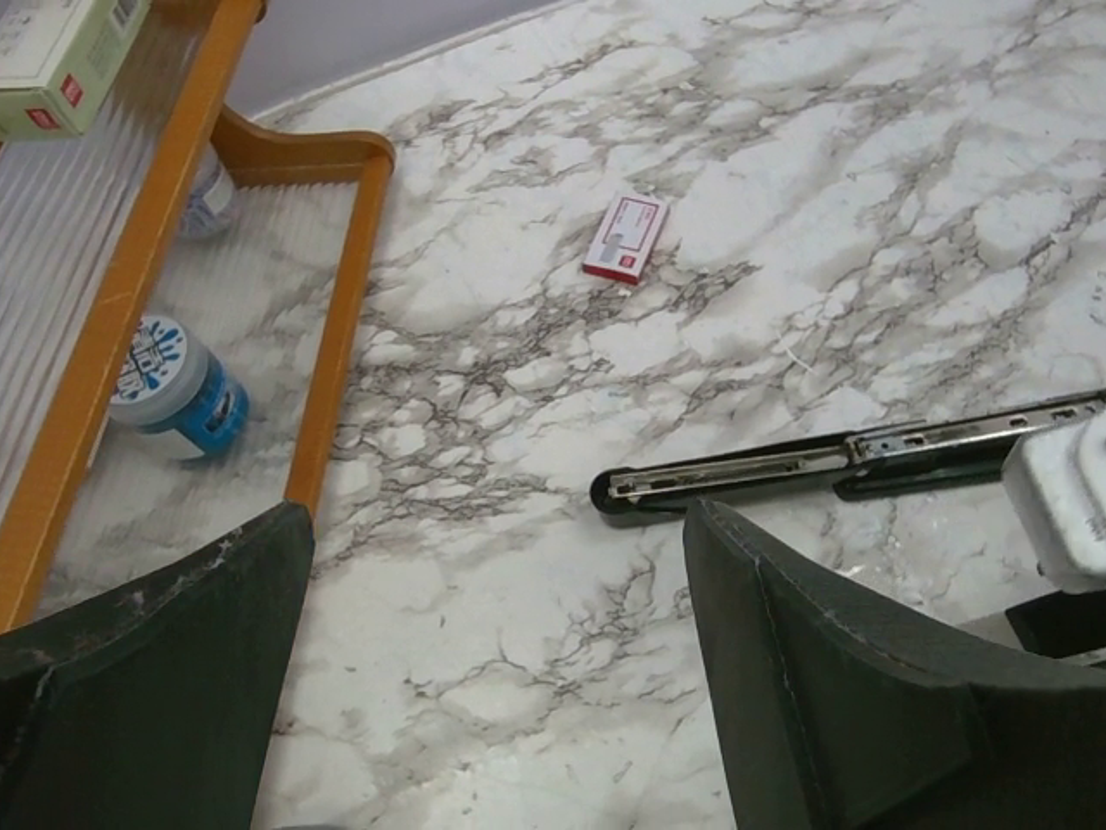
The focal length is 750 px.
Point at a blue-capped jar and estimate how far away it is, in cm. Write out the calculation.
Position in the image: (182, 405)
Edge pixels: (143, 438), (209, 352)
Apparent size = sqrt((209 - 143)^2 + (438 - 352)^2) = 108 px
True size: about 6.0 cm
Depth = focal length * true size / apparent size = 750 * 6.0 / 108 = 41.7 cm
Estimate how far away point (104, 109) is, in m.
0.428
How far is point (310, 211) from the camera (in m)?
0.567
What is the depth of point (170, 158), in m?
0.381
